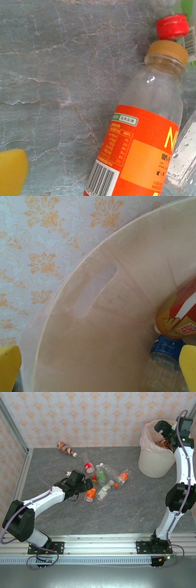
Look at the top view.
Question: How far should the hand move laterally to line up with the orange-labelled bottle near 138,151?
Answer: 0.01 meters to the right

Question: How far should the hand move laterally to line up with the red cap near 172,26?
Answer: 0.04 meters to the right

Question: How much more forward travel do the fingers need to be level with the orange-labelled bottle near 138,151?
Answer: 0.04 meters

Question: Please tell me the depth of the red cap near 172,26 as seen from the camera.
Answer: 0.18 meters

